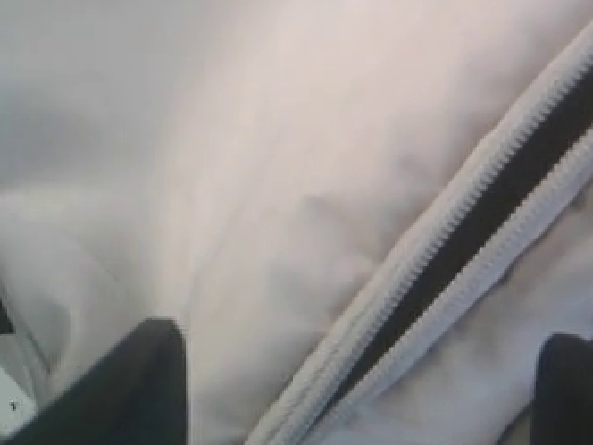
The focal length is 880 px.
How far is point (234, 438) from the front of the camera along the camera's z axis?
18.1cm

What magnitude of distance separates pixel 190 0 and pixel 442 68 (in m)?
0.122

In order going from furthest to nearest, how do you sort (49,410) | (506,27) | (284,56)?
1. (284,56)
2. (506,27)
3. (49,410)

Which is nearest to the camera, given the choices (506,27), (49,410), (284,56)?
(49,410)

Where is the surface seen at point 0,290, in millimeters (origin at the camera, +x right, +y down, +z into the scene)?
(-81, 18, 254)

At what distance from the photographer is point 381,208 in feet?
0.552

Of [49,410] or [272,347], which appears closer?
[49,410]

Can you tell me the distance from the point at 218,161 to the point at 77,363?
65mm

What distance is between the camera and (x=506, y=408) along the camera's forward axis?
0.563ft

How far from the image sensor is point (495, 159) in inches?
5.99

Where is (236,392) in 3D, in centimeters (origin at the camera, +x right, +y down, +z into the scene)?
(-1.2, 3.4, 18.0)

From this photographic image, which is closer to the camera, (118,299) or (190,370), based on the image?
(190,370)

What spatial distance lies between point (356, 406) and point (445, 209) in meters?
0.045

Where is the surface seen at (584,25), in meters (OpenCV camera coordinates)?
(0.050, -0.034, 0.149)

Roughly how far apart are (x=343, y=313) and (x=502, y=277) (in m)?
0.031

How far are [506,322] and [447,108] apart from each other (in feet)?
0.134

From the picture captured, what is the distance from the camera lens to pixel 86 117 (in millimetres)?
265

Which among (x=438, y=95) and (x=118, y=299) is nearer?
(x=438, y=95)

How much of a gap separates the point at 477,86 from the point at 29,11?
0.169 meters

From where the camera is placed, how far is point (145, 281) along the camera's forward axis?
242mm

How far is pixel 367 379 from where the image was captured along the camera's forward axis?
0.169 metres

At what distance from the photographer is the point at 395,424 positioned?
0.179 meters

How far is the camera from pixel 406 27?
18.3 centimetres
